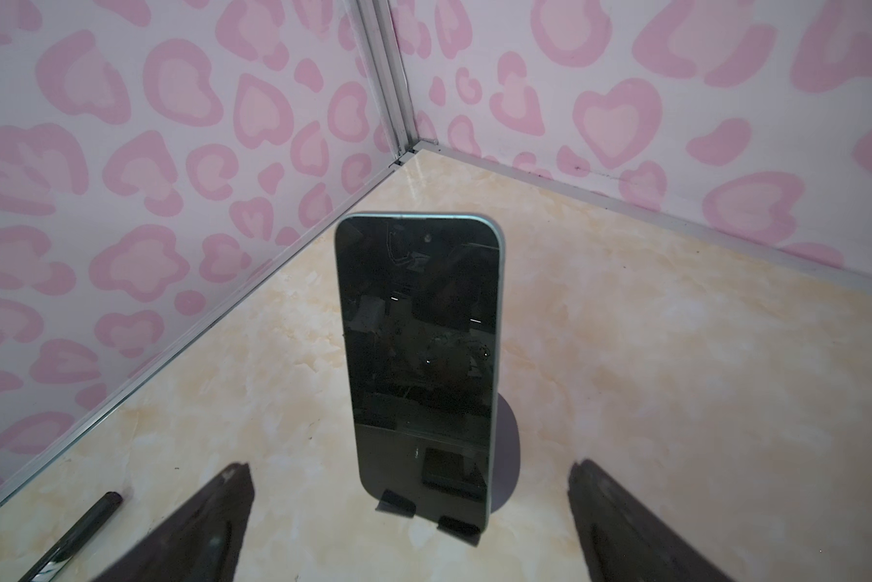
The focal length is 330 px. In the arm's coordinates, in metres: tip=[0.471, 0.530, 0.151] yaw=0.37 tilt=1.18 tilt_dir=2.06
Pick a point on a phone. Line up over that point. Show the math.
Phone: at (418, 266)
Spot straight below the gripper: (457, 526)
Offset right in the image ~ 0.008 m (measured parallel to the ground, though from here the point appears left of the landing spot)
Offset up in the image ~ 0.067 m
Image right, in the arm's axes = (cos(yaw), sin(yaw)) = (cos(0.37), sin(0.37)) = (0.932, 0.362)
Image up, in the arm's axes = (-sin(yaw), cos(yaw)) = (-0.362, 0.932)
Move = offset right * image right + offset up * image up = 0.008 * (0.932, 0.362) + 0.067 * (-0.362, 0.932) = (-0.017, 0.065) m
Target = tip + move = (0.471, 0.530) + (-0.017, 0.065) = (0.454, 0.595) m
Length of the move = sqrt((-0.017)**2 + 0.065**2) = 0.067 m
Lined up already (within 0.02 m)? 0.067 >= 0.02, so no
